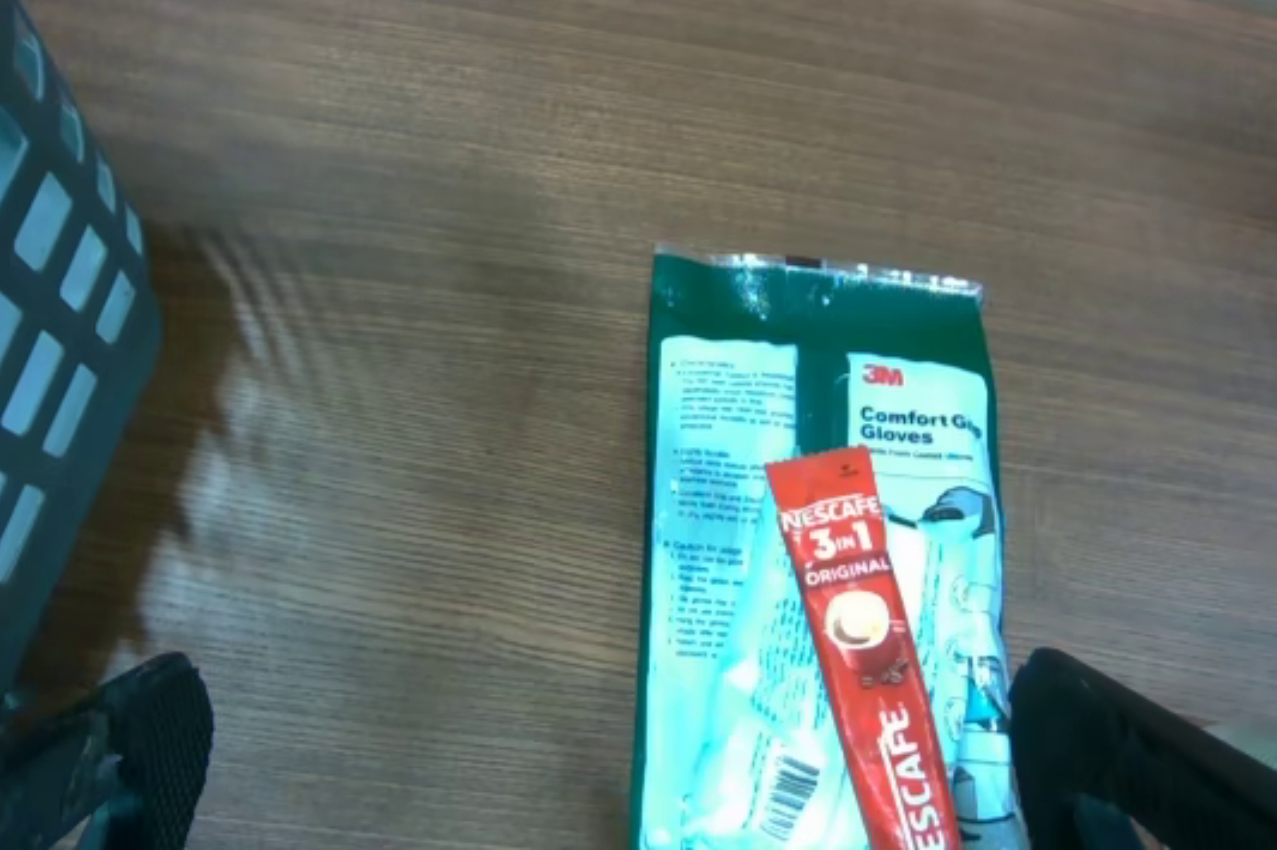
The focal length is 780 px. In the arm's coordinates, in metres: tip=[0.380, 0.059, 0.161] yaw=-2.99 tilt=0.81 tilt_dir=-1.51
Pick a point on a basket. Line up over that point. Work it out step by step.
Basket: pixel (3, 314)
Spot straight below the gripper: (561, 701)
Gap right in the picture ≈ -0.137 m
Gap up in the picture ≈ 0.084 m
Picture right, in the arm's axes = (cos(yaw), sin(yaw)) = (cos(-2.99), sin(-2.99)) = (-0.989, -0.151)
Picture up, in the arm's axes = (-sin(yaw), cos(yaw)) = (0.151, -0.989)
Move = gap right × picture right + gap up × picture up = -0.137 × (-0.989, -0.151) + 0.084 × (0.151, -0.989) = (0.148, -0.062) m
New position = tip + move = (0.380, 0.059) + (0.148, -0.062) = (0.528, -0.003) m
Distance to move = √(0.148² + (-0.062)²) = 0.160 m
Already lined up (within 0.02 m)? 0.160 ≥ 0.02, so no
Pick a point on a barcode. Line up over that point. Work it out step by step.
Barcode: pixel (796, 776)
Spot straight below the gripper: (561, 701)
Gap right in the picture ≈ 0.067 m
Gap up in the picture ≈ -0.020 m
Picture right, in the arm's axes = (cos(yaw), sin(yaw)) = (cos(-2.99), sin(-2.99)) = (-0.989, -0.151)
Picture up, in the arm's axes = (-sin(yaw), cos(yaw)) = (0.151, -0.989)
Move = gap right × picture right + gap up × picture up = 0.067 × (-0.989, -0.151) + (-0.020) × (0.151, -0.989) = (-0.069, 0.010) m
New position = tip + move = (0.380, 0.059) + (-0.069, 0.010) = (0.311, 0.069) m
Distance to move = √((-0.069)² + 0.010²) = 0.070 m
Already lined up (within 0.02 m)? 0.070 ≥ 0.02, so no
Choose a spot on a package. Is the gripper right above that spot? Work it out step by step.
Package: pixel (818, 357)
Spot straight below the gripper: (561, 701)
Gap right in the picture ≈ 0.093 m
Gap up in the picture ≈ 0.122 m
Picture right, in the arm's axes = (cos(yaw), sin(yaw)) = (cos(-2.99), sin(-2.99)) = (-0.989, -0.151)
Picture up, in the arm's axes = (-sin(yaw), cos(yaw)) = (0.151, -0.989)
Move = gap right × picture right + gap up × picture up = 0.093 × (-0.989, -0.151) + 0.122 × (0.151, -0.989) = (-0.074, -0.135) m
New position = tip + move = (0.380, 0.059) + (-0.074, -0.135) = (0.306, -0.076) m
Distance to move = √((-0.074)² + (-0.135)²) = 0.154 m
Lined up (within 0.02 m)? 0.154 ≥ 0.02, so no
